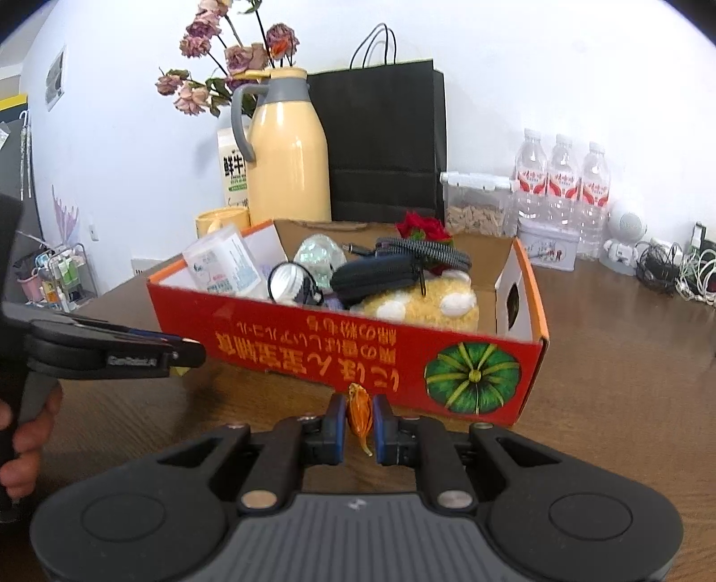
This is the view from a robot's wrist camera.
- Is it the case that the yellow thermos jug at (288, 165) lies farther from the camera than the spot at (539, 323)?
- Yep
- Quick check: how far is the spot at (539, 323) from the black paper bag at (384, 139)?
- 18.3 in
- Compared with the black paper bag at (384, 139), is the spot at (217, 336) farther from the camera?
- Nope
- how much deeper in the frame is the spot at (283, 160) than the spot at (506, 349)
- 11.0 in
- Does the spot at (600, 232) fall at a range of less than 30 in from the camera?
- Yep
